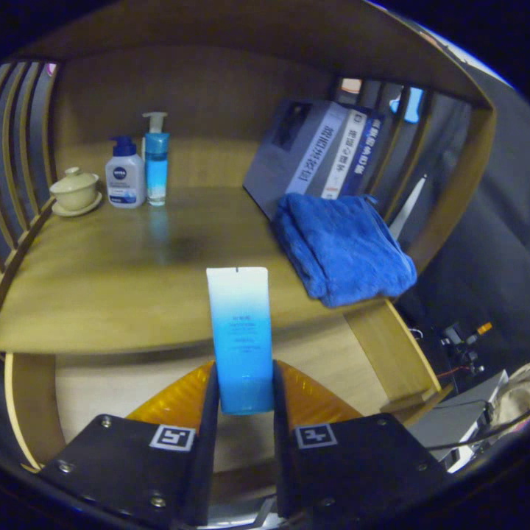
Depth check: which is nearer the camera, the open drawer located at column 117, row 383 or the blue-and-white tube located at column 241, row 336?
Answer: the blue-and-white tube
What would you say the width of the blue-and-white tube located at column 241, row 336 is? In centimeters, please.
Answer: 3.2 cm
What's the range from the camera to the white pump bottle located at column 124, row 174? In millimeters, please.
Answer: 301 mm
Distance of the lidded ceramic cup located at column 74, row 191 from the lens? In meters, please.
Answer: 0.273 m
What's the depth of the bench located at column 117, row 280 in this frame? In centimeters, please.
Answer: 24.0 cm
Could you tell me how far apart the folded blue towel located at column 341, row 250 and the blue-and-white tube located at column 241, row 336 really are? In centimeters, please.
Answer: 18.6 cm
